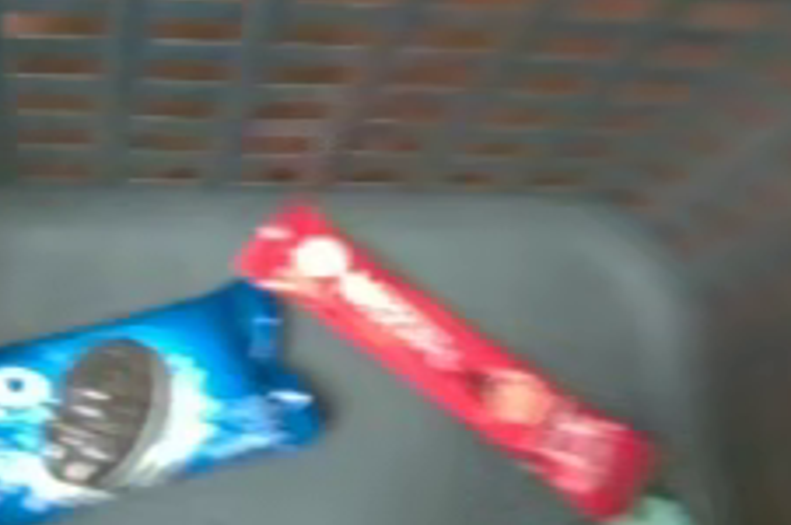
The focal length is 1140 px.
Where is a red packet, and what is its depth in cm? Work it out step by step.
Position in the image: (579, 449)
Edges: (260, 231), (637, 491)
Size in the image = sqrt((637 - 260)**2 + (491 - 231)**2) = 458 px
Real size ~ 16.0 cm
Distance from the camera = focal length * real size / size in the image = 1140 * 16.0 / 458 = 39.8 cm
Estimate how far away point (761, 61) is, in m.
0.332
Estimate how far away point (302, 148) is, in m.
0.373
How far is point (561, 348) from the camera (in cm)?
41.1
